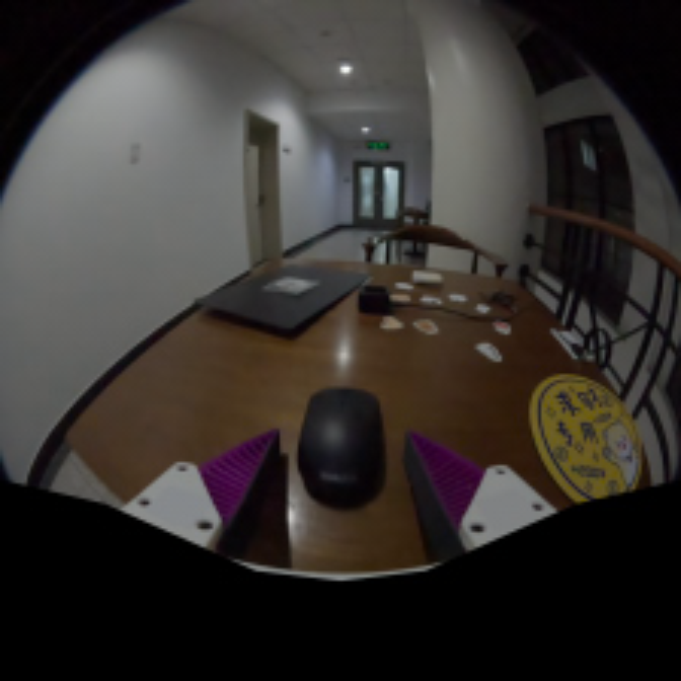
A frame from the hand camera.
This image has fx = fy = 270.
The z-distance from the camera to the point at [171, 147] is 1192 millimetres.
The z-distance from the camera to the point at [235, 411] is 229 millimetres.
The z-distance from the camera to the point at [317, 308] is 400 millimetres.
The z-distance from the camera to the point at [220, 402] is 238 millimetres.
